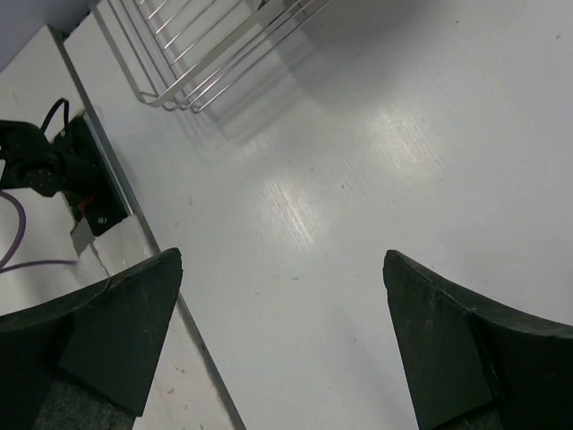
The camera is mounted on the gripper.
### Could you check if the white table at [358, 161] is closer to the camera than 30 inches? (Y/N)
(Use 'N/A' if it's out of view.)
Y

